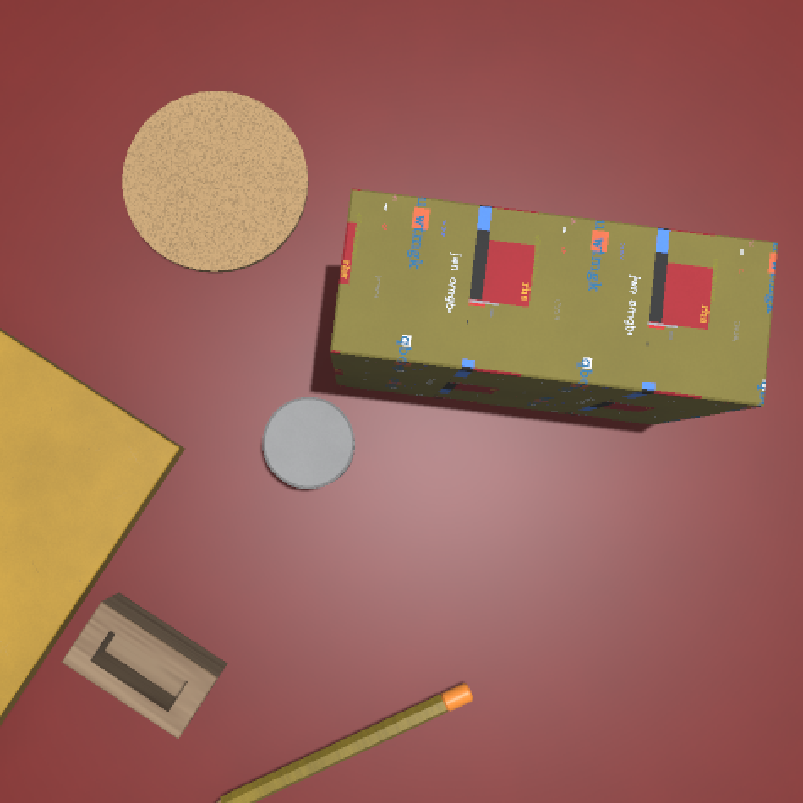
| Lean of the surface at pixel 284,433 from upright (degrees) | 90° |
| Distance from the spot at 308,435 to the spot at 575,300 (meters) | 0.134 meters |
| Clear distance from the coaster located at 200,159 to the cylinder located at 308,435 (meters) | 0.071 meters |
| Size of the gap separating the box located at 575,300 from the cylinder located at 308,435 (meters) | 0.011 meters |
